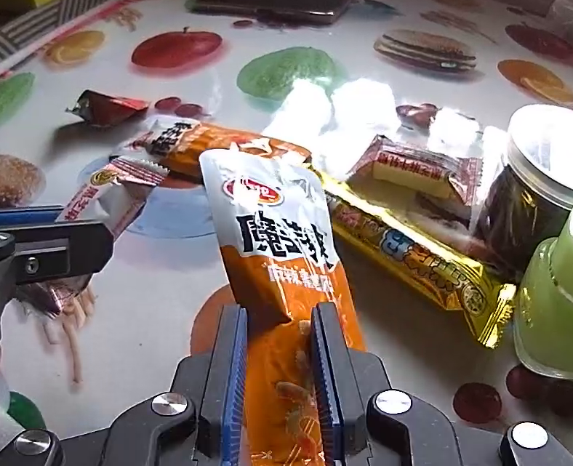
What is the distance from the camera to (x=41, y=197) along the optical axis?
0.809ft

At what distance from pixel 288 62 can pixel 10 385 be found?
30.4 cm

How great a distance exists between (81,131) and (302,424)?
26.3cm

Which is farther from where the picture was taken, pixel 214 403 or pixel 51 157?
pixel 51 157

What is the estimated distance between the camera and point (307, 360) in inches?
4.79

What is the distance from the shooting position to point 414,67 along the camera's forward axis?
34.2cm

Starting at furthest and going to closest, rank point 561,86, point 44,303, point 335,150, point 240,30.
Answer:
1. point 240,30
2. point 561,86
3. point 335,150
4. point 44,303

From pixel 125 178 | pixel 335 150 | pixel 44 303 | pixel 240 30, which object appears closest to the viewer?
pixel 44 303

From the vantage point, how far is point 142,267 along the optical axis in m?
0.21

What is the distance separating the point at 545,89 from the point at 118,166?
1.123ft

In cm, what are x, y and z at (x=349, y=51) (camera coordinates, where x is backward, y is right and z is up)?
(-36.0, 5.5, 15.5)

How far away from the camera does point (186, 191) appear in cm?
24.5

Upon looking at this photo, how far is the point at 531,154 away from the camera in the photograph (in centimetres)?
17.1

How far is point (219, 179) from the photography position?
0.485 feet

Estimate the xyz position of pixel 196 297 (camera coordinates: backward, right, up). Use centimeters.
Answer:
(-19.9, -4.0, -3.0)

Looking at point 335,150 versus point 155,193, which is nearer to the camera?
point 155,193

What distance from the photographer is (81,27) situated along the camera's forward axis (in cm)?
43.2

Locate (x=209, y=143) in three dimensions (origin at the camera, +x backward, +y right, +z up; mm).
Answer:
(-256, -45, 52)

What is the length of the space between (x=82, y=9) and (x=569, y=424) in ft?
2.08

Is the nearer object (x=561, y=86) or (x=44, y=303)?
(x=44, y=303)

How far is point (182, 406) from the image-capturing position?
0.08 m

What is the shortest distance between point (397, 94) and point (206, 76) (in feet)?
0.49

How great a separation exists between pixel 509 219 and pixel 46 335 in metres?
0.23
